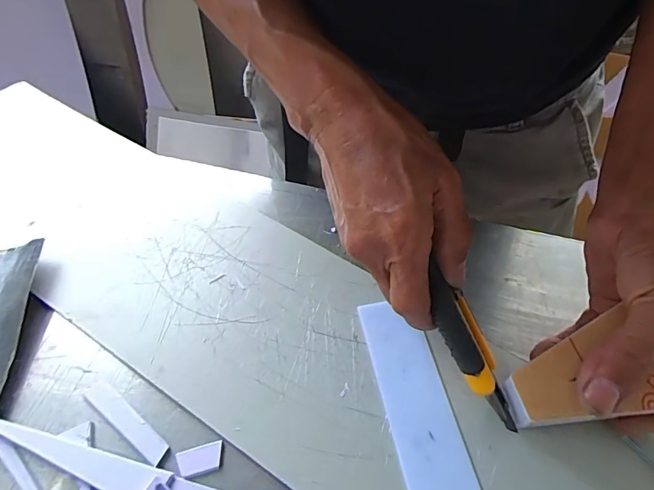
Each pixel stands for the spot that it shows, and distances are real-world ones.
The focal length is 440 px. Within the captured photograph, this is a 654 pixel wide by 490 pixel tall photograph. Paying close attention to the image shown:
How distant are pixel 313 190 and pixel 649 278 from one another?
249 mm

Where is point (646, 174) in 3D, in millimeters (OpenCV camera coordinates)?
(176, -39, 228)

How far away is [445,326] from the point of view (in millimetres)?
252

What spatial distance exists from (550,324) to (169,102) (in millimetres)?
1045

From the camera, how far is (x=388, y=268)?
24.2cm

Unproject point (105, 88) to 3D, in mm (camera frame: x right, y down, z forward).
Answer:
(-554, -396, 1146)

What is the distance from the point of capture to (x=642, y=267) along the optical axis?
216 mm

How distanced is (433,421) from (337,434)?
0.057 metres

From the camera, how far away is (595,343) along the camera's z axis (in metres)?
0.223

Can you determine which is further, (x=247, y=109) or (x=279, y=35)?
(x=247, y=109)

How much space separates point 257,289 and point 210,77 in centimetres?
88.1

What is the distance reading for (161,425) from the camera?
10.41 inches

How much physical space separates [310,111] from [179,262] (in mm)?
150

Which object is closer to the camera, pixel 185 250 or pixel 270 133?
pixel 185 250

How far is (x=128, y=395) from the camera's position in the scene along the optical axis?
276 mm

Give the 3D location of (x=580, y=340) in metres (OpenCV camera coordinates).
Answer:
(0.137, 0.051, 0.230)

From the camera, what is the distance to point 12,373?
0.281 meters

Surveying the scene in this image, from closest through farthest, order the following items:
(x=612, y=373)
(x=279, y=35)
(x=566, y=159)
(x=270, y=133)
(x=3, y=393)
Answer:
(x=612, y=373) → (x=279, y=35) → (x=3, y=393) → (x=566, y=159) → (x=270, y=133)

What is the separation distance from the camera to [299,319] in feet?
0.991

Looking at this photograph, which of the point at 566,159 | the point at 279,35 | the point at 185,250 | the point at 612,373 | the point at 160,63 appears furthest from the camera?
the point at 160,63

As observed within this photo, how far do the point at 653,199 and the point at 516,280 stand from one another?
11.8 centimetres

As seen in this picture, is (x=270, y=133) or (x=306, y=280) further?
(x=270, y=133)

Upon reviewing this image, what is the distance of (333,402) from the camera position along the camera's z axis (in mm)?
270
